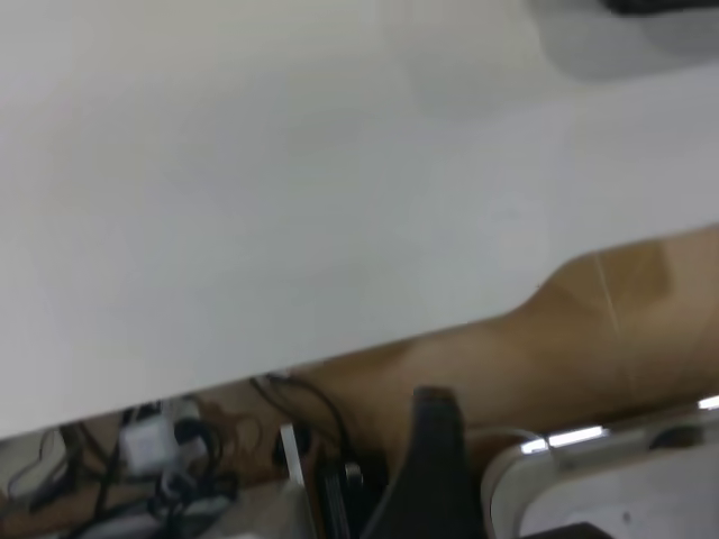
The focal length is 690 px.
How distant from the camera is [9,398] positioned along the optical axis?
43.7 cm

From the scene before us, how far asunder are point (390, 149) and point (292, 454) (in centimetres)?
73.4

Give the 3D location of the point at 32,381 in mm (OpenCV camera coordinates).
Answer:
(-211, 65, 438)

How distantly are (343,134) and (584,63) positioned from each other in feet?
0.528

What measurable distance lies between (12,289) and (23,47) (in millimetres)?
160

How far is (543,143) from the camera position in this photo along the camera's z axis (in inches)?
17.36

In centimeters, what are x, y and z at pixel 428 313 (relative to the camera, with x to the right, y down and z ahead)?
(3.9, 2.3, 43.3)

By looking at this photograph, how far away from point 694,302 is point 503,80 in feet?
2.717

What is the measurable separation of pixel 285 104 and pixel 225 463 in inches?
30.11

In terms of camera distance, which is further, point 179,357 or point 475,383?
point 475,383

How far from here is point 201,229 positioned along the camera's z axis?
443mm

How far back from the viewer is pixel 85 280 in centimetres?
44.2

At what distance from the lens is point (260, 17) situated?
1.488ft

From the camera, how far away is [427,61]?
1.469 ft

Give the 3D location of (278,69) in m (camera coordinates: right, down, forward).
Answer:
(-0.058, -0.136, 0.450)

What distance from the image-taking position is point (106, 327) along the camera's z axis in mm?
439

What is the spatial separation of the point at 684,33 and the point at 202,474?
2.979 feet

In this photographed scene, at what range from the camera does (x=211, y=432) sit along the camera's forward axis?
108.3 cm

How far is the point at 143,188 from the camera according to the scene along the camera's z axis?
446mm

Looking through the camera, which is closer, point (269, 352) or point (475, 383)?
point (269, 352)
